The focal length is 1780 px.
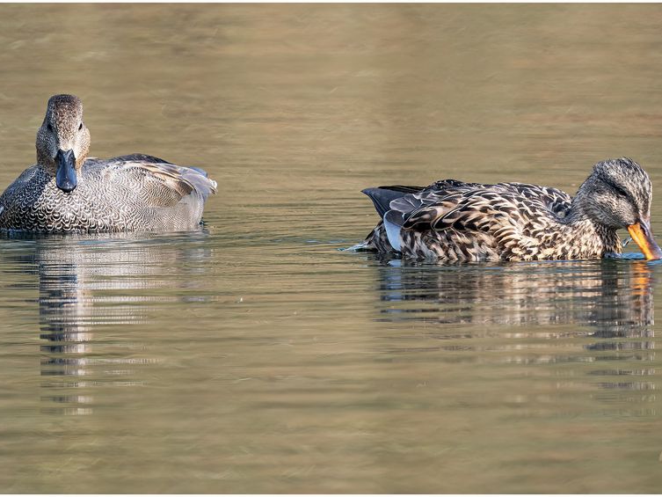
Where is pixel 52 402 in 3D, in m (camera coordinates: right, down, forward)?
(-1.44, 0.79, 9.19)

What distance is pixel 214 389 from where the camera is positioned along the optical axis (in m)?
9.38

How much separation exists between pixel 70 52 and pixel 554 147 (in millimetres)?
11451

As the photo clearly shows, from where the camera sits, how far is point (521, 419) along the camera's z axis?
878cm

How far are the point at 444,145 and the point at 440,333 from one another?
9.94 m

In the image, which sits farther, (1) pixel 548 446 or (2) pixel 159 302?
(2) pixel 159 302

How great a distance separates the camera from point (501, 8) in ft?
107

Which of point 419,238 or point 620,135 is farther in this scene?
point 620,135

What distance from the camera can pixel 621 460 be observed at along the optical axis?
822cm

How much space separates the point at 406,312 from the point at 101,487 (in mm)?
3808

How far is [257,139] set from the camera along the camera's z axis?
21.3m

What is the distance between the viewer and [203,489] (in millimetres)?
7817

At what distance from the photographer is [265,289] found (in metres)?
12.3

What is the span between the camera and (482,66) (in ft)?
88.9

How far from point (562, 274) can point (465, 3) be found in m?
21.9

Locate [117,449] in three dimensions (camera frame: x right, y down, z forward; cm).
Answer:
(-101, 95, 847)

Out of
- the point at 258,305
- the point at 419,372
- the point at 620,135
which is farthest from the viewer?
the point at 620,135

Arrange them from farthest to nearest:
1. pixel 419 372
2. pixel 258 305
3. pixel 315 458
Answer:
pixel 258 305 → pixel 419 372 → pixel 315 458

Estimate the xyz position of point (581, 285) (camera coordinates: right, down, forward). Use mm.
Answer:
(1719, 253, 12231)

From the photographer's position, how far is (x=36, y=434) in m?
8.67

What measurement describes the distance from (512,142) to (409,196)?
6955 millimetres

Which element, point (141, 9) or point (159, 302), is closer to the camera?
point (159, 302)

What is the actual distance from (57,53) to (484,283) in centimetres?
1765
